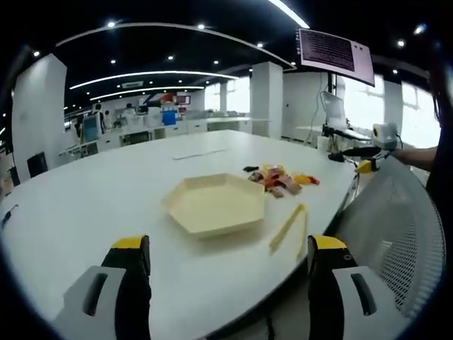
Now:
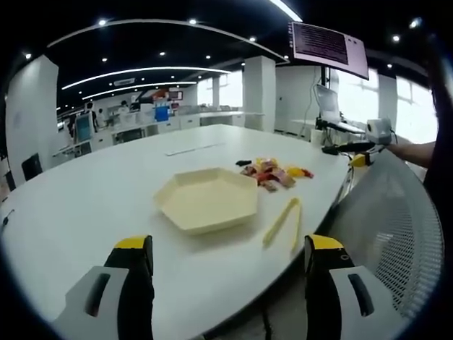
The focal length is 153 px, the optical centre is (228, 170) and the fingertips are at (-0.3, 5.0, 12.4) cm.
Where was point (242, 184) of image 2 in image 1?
[249, 189]
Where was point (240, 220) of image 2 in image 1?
[247, 225]
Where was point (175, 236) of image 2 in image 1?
[182, 239]
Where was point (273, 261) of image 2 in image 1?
[278, 265]
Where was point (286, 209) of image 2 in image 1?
[292, 215]
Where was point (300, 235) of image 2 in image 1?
[306, 240]
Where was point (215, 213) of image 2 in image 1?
[223, 218]
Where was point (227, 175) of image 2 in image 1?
[234, 180]
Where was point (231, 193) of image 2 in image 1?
[238, 198]
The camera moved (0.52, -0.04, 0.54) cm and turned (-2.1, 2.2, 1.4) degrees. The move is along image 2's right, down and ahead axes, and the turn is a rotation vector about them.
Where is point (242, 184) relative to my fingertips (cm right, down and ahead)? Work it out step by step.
Match in image 1: (249, 189)
Lens distortion: small
Without the rotation = (249, 189) rotated by (2.1, -2.2, -1.4) degrees = (243, 183)
Shift in x = 243 − 242 = 1 px, too small to triangulate
Estimated depth ≈ 35.0 cm
Right of the camera = (x − centre x) × depth ÷ focal length = (242 − 228) × 35.0 ÷ 153 = 3.2 cm
Down from the camera = (y − centre y) × depth ÷ focal length = (184 − 170) × 35.0 ÷ 153 = 3.2 cm
Offset = (right, down, depth) − fingertips = (3.2, 3.2, 35.0) − (-0.3, 5.0, 12.4) = (3.5, -1.8, 22.6) cm
Would the fingertips close on that exact spot? no
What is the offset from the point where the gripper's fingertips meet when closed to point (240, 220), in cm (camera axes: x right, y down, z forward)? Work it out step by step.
Match in image 1: (247, 225)
Lens distortion: small
Without the rotation = (247, 225) rotated by (2.1, -2.2, -1.4) degrees = (242, 218)
Shift in x = 242 − 240 = 2 px, too small to triangulate
Estimated depth ≈ 23.1 cm
Right of the camera ≈ 1.8 cm
Down from the camera ≈ 7.8 cm
Offset = (right, down, depth) − fingertips = (1.8, 7.8, 23.1) − (-0.3, 5.0, 12.4) = (2.1, 2.8, 10.7) cm
Would the fingertips close on that exact spot? no
